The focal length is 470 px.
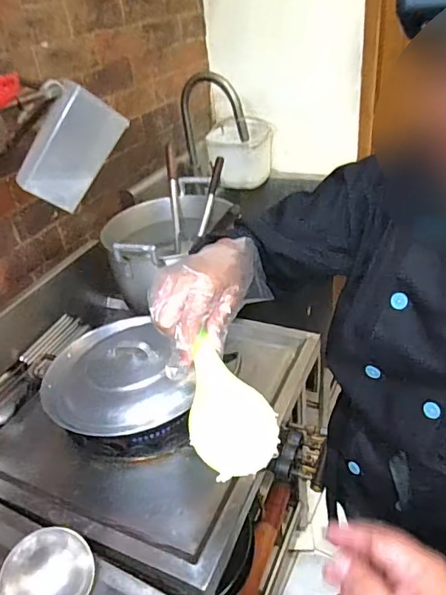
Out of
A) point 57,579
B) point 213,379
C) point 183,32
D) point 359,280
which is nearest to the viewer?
point 213,379

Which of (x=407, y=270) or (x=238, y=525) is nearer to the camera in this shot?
(x=407, y=270)

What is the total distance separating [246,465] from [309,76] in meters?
1.500

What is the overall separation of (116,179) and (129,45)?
14.11 inches

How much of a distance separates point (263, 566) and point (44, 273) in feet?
3.172

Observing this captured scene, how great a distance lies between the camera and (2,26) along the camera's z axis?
937 millimetres

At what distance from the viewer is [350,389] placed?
2.161 feet

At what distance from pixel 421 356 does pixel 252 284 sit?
212 millimetres

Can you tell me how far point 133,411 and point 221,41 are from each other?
4.348 ft

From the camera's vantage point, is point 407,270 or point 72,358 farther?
point 72,358

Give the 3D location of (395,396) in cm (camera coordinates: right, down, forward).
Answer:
(21.6, 12.4, 59.0)

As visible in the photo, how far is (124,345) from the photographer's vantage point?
0.967 meters

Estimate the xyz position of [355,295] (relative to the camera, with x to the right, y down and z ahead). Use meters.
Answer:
(0.175, -0.002, 0.622)

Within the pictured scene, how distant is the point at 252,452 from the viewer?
357 millimetres

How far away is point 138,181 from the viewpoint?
4.754 feet

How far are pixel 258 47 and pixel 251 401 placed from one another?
150.4cm

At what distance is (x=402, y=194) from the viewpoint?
22.03 inches

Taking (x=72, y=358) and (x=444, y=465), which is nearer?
(x=444, y=465)

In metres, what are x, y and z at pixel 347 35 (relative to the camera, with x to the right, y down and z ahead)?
(0.379, -0.797, 1.433)

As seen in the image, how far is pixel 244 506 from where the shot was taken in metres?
0.796

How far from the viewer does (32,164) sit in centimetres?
85.0

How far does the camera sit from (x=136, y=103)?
1.341 meters

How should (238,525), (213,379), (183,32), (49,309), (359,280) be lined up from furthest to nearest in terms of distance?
(183,32), (49,309), (238,525), (359,280), (213,379)
